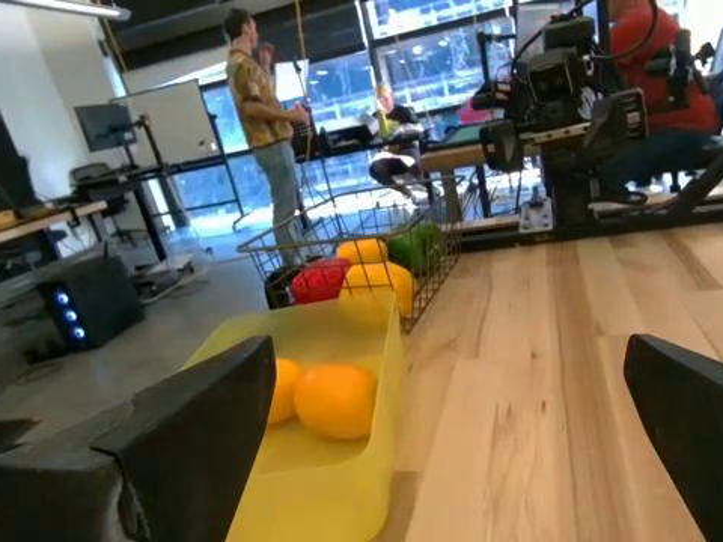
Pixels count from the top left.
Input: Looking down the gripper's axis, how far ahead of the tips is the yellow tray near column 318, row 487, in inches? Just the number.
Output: 4.5
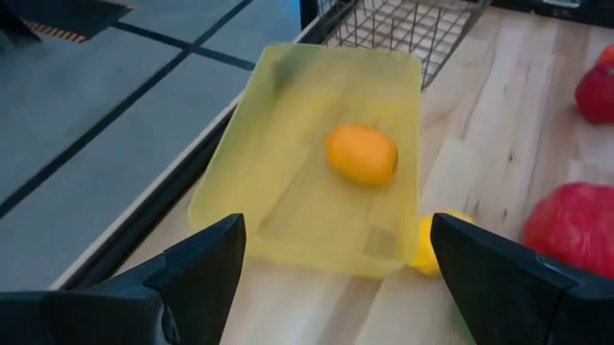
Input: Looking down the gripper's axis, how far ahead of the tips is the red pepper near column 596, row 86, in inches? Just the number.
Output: 10.3
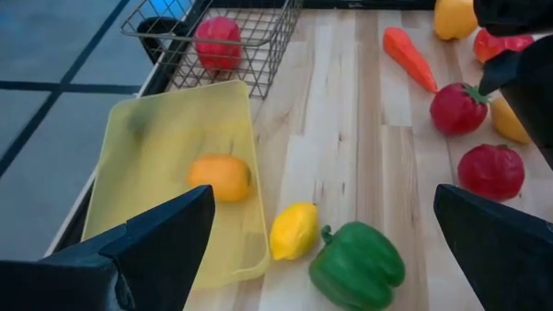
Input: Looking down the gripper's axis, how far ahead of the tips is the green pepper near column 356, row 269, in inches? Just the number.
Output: 4.5
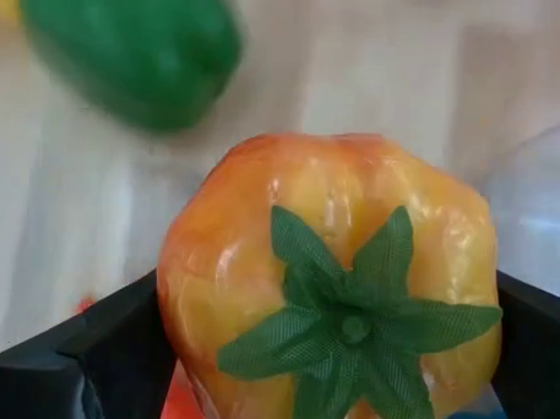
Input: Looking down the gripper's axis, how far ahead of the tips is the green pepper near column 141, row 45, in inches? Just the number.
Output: 2.5
